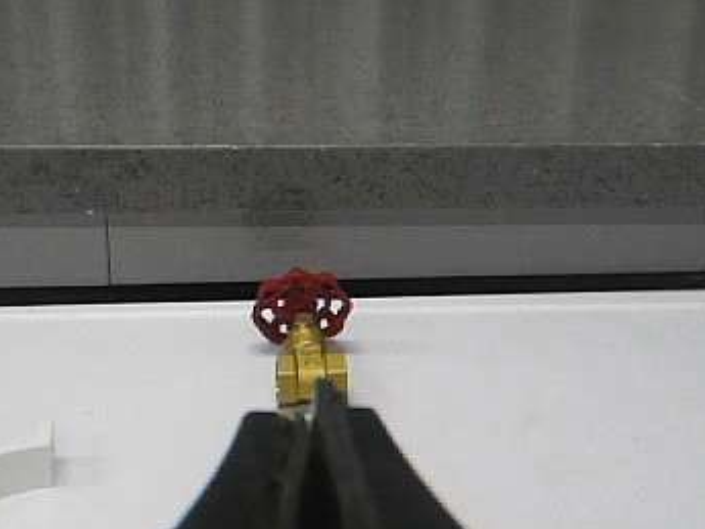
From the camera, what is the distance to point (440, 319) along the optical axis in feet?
1.871

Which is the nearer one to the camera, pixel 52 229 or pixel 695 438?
pixel 695 438

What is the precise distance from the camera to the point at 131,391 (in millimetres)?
494

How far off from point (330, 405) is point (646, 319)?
0.483m

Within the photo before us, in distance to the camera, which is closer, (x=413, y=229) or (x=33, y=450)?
(x=33, y=450)

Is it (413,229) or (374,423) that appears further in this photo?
(413,229)

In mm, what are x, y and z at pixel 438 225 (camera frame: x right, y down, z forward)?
(51, -23, 593)

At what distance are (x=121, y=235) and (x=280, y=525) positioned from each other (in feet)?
1.645

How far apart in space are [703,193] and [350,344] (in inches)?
8.70

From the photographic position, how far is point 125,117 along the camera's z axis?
0.584 meters

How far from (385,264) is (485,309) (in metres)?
0.066

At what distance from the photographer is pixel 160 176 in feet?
1.818

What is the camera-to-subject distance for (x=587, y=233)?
60.5cm

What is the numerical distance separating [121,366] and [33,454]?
4.08 inches

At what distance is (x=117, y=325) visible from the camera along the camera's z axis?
1.829 ft

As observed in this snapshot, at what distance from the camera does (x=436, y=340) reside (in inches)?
21.59

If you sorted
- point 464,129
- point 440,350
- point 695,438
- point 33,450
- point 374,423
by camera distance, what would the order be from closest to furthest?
point 374,423, point 33,450, point 695,438, point 440,350, point 464,129

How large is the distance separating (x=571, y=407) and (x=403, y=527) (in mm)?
415

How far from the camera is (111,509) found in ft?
1.351

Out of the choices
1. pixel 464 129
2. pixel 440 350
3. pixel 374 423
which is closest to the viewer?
pixel 374 423

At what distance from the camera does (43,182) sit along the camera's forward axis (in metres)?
0.548

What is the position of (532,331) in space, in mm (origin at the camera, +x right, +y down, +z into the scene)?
(99, 37, 559)

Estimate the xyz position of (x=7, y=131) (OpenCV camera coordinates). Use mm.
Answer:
(-194, -75, 555)
